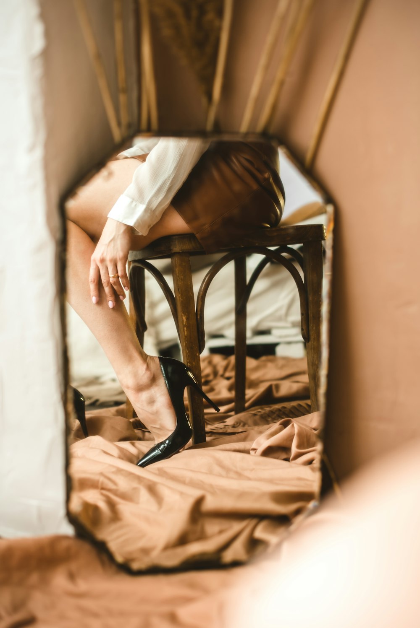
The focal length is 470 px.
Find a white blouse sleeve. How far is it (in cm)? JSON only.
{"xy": [157, 181], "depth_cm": 81.3}
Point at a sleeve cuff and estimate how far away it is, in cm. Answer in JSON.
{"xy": [131, 214], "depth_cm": 84.4}
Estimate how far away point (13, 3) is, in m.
0.565
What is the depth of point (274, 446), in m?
0.835
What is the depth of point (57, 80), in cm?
58.2
